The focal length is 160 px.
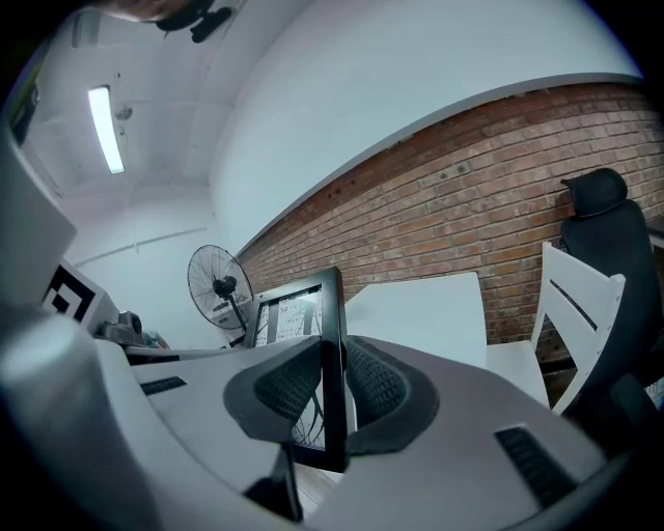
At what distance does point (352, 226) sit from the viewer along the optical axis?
92.6 cm

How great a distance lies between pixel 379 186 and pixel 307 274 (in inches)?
34.79

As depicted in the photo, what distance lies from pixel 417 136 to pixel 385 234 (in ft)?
1.678

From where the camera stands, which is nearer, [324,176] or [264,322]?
[264,322]

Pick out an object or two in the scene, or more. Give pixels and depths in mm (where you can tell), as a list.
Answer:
- black office chair (596, 206)
- brick wall (468, 197): 520 mm

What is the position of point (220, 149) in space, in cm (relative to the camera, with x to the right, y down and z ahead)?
(-160.2, -155.7, 166.1)

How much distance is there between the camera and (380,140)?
1.858 ft

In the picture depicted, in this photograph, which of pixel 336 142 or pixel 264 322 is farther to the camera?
pixel 336 142

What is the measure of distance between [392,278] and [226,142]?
7.926 ft

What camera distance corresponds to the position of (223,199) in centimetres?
191.5

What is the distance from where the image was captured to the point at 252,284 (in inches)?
90.10

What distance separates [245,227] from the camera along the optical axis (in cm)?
160.7

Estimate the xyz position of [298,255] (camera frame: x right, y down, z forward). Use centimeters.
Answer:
(-31.0, -4.0, 133.5)

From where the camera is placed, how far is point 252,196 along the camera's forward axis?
1.334 m

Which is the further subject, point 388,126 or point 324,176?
point 324,176

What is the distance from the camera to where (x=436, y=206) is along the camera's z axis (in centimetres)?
61.7

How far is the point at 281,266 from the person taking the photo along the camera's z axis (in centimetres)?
155.4

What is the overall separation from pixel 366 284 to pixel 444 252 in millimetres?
484
